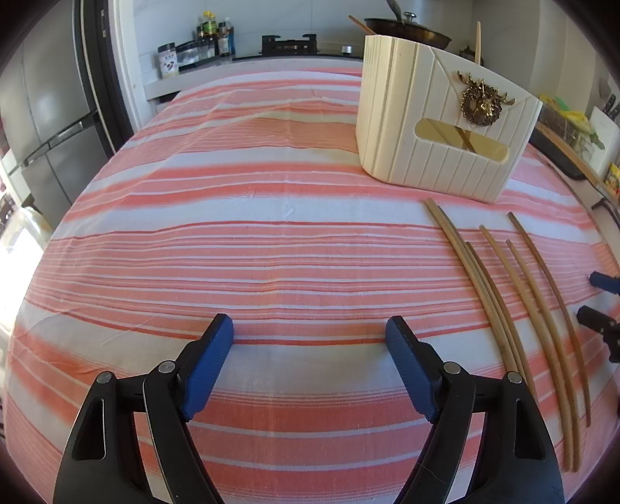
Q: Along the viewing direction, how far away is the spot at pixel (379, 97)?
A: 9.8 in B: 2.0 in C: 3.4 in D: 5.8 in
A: D
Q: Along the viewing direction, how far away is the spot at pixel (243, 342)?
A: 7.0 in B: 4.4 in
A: B
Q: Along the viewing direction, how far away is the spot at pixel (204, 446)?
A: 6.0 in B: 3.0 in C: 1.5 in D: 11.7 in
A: B
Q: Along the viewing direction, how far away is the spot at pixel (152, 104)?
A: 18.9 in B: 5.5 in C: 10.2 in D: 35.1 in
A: A
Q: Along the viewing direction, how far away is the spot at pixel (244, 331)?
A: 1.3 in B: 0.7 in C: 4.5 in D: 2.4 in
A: C
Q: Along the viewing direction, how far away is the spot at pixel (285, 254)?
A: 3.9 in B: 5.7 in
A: B
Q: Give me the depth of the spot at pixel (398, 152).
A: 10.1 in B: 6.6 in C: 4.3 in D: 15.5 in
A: B
